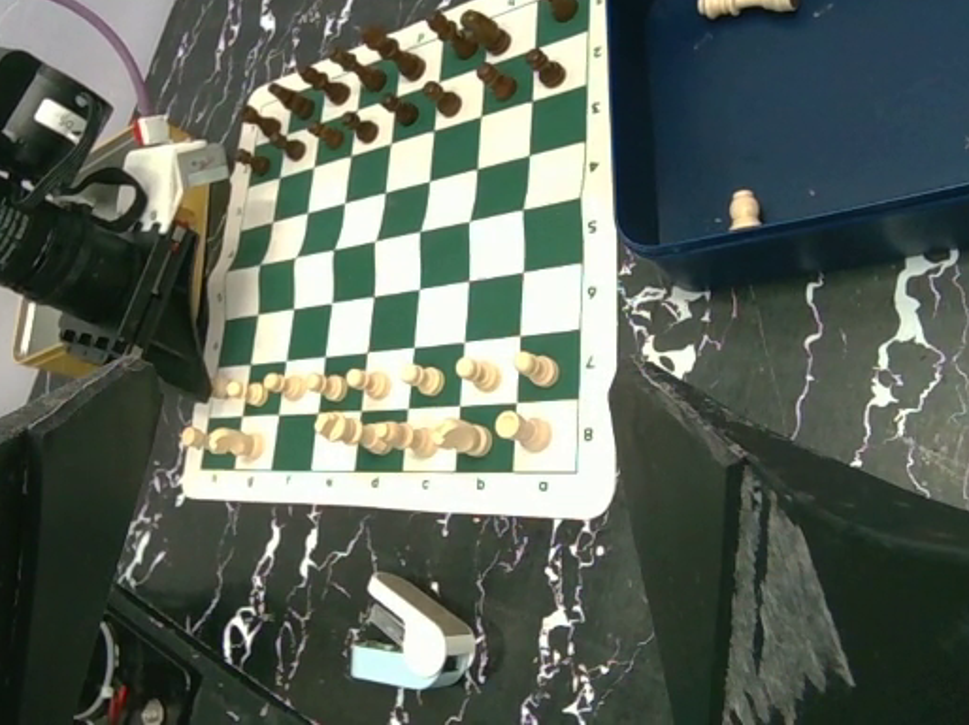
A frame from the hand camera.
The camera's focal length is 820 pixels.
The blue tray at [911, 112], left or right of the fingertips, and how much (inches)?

Right: 8.9 inches.

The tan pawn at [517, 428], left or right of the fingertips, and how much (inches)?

Right: 2.2 inches.

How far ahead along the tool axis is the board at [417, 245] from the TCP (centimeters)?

Roughly 26.6 centimeters.

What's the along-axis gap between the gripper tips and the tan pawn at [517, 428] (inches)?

Roughly 4.8 inches.

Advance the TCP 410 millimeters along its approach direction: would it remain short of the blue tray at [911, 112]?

No.

